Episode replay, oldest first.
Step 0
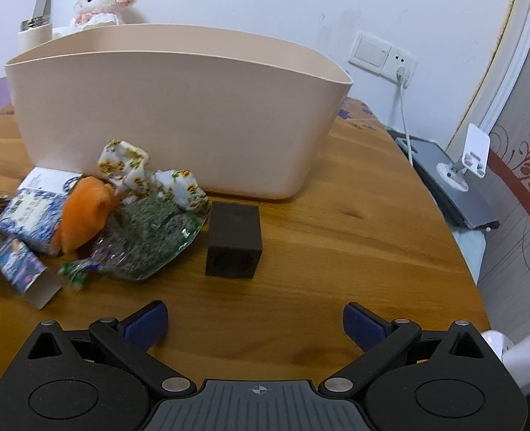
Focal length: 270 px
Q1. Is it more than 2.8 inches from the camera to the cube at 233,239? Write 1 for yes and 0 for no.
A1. 1

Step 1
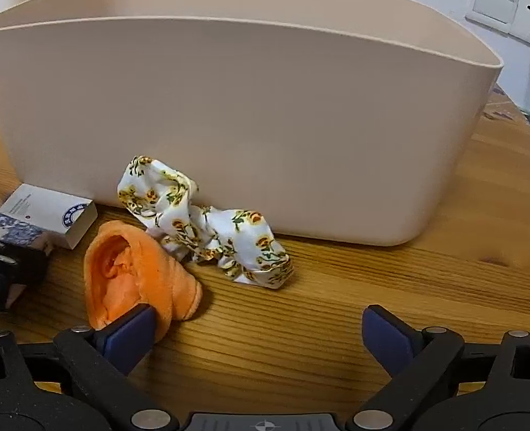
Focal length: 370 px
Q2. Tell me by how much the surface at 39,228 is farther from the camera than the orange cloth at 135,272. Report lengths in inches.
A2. 1 inch

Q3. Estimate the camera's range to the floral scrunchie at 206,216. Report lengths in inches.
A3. 6 inches

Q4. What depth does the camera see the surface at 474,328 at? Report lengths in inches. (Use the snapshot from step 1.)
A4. 7 inches

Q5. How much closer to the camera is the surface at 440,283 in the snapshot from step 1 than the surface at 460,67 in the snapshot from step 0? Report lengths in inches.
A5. 13 inches

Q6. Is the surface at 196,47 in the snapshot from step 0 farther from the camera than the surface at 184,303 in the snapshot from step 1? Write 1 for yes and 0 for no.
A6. 1

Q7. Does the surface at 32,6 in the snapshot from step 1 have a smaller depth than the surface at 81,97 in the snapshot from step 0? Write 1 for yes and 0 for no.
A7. 0

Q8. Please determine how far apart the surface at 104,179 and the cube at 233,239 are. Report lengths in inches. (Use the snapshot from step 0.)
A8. 5 inches

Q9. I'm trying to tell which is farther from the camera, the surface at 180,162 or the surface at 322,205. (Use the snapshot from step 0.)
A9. The surface at 322,205

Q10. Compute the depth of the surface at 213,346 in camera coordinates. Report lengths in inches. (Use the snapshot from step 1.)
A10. 6 inches

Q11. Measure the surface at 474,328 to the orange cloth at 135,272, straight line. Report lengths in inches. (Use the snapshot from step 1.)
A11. 7 inches

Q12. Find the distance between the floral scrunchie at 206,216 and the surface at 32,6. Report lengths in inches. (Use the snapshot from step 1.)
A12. 9 inches

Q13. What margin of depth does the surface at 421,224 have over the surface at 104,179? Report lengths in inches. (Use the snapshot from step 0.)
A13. 3 inches

